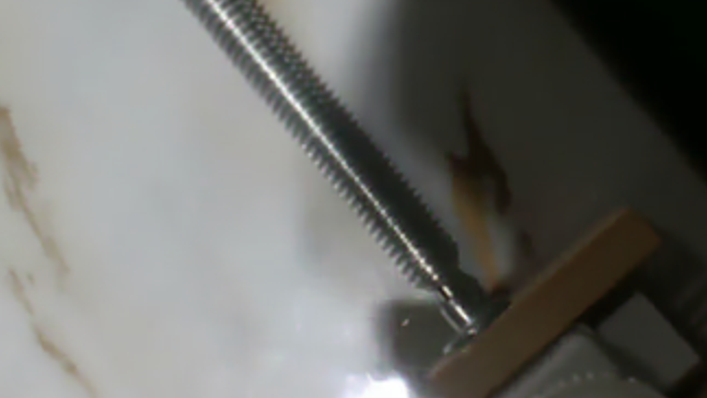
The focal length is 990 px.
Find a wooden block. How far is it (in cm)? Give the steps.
Pixel: (613, 252)
Edge pixels: (525, 288), (564, 333)
Size in the image = √((564 - 525)² + (333 - 288)²) = 60 px
True size ≈ 1.7 cm
Distance = focal length · true size / size in the image = 990 · 1.7 / 60 = 28.1 cm
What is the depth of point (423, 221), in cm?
29.9
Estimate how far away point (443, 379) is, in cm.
27.8
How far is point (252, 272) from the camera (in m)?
0.303
